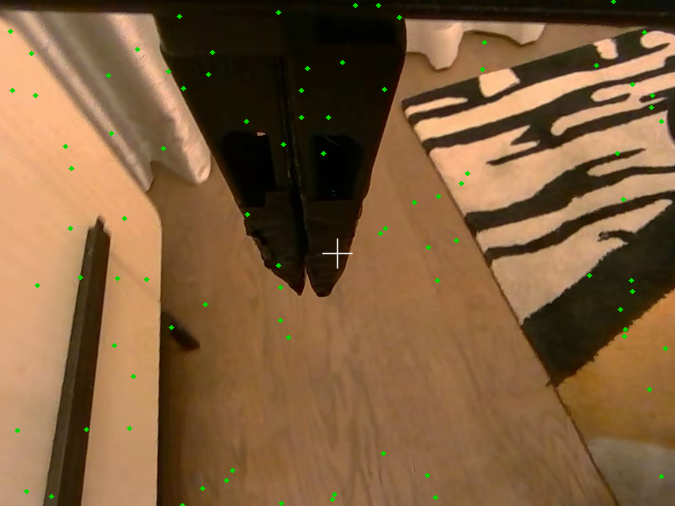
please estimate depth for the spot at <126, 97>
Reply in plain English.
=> From the lens, the spot at <126, 97> is about 75.0 centimeters away.
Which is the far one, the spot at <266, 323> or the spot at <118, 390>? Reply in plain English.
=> As for the spot at <266, 323> and the spot at <118, 390>, the farther away is the spot at <266, 323>.
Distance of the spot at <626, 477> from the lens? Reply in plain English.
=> The camera sees the spot at <626, 477> at a depth of 46.0 centimeters.
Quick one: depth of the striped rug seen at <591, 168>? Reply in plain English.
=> Looking through the camera, the striped rug seen at <591, 168> is about 67.3 centimeters away.
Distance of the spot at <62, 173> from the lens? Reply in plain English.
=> The camera's distance to the spot at <62, 173> comes out to 42.3 centimeters.
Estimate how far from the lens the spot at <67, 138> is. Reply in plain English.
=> The spot at <67, 138> appears at a camera distance of 45.1 centimeters.
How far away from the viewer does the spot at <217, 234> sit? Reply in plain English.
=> The spot at <217, 234> lies at roughly 76.7 centimeters from the camera.
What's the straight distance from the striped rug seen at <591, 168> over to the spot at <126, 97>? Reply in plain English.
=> Measured point to point, the striped rug seen at <591, 168> and the spot at <126, 97> are 74.9 centimeters apart.
